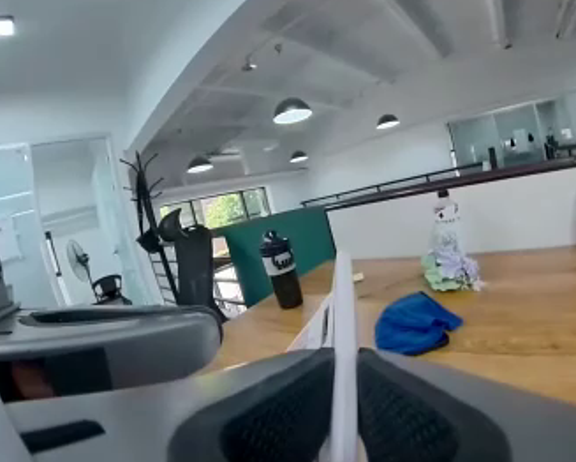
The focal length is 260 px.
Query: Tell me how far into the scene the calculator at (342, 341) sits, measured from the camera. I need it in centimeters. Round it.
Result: 11
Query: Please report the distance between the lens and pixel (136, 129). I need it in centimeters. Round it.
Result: 265
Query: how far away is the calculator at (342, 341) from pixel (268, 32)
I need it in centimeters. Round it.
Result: 407
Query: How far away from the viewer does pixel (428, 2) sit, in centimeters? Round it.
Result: 273
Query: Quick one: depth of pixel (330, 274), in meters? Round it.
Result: 0.91
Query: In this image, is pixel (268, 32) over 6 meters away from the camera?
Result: no
